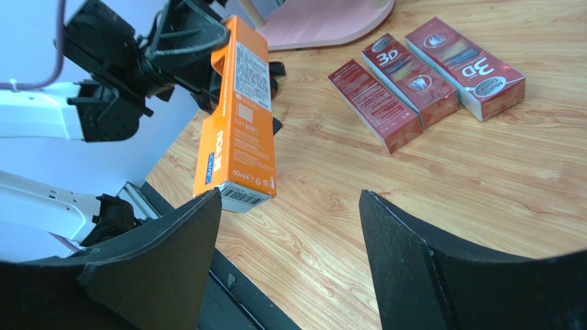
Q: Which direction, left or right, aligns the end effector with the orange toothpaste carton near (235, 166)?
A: left
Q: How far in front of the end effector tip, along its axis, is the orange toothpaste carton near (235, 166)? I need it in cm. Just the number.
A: 2.5
